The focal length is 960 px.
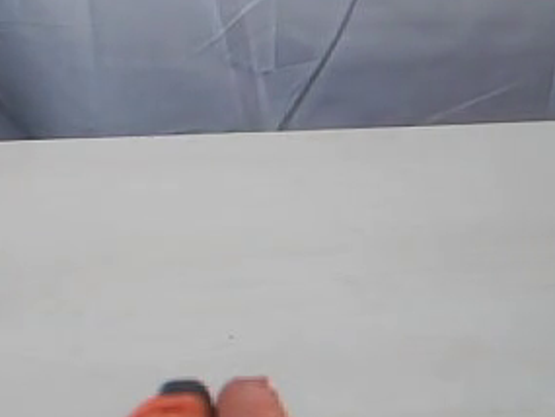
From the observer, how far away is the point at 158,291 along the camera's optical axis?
51.5 centimetres

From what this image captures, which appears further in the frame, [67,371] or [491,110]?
[491,110]

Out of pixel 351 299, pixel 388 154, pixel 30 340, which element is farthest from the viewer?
pixel 388 154

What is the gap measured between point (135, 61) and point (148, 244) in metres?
0.325

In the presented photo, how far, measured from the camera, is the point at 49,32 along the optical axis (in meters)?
0.835

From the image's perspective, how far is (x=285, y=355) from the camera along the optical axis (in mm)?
467

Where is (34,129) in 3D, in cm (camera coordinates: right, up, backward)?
(-23.4, 7.6, -90.5)

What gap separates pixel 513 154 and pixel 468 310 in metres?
0.212

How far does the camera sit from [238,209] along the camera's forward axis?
1.975ft

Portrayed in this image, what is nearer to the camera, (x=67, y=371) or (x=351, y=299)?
(x=67, y=371)

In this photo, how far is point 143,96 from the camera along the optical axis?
2.822ft

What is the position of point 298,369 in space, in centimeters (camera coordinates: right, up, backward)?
(1.0, -7.6, -45.8)

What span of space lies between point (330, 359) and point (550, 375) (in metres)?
0.101

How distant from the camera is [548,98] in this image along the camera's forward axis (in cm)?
88.4

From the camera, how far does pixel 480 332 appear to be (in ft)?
1.607

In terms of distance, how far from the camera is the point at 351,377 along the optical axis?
1.487 feet

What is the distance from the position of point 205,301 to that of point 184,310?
0.014 meters

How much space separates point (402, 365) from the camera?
463mm

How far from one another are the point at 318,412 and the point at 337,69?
47.8 cm

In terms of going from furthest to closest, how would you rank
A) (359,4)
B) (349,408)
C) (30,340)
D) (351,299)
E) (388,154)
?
(359,4), (388,154), (351,299), (30,340), (349,408)

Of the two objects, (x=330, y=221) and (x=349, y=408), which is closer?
(x=349, y=408)

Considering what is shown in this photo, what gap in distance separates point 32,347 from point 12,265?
0.270 feet

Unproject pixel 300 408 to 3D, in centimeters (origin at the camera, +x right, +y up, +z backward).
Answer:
(1.0, -8.9, -43.2)
